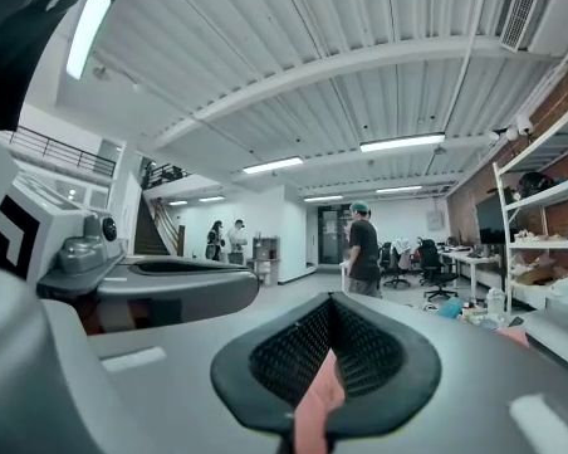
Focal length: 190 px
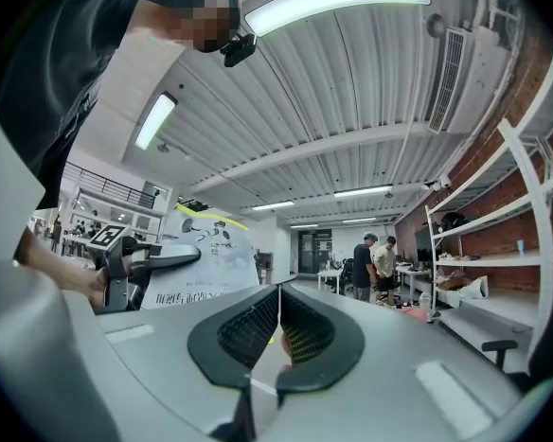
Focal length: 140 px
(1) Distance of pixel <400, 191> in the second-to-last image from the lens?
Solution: 4.43 metres
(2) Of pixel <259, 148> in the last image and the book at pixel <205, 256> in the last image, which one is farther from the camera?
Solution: Pixel <259, 148> in the last image
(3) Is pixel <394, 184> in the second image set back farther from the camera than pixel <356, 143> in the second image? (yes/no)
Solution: Yes
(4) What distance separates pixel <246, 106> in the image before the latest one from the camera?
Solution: 2.27 metres
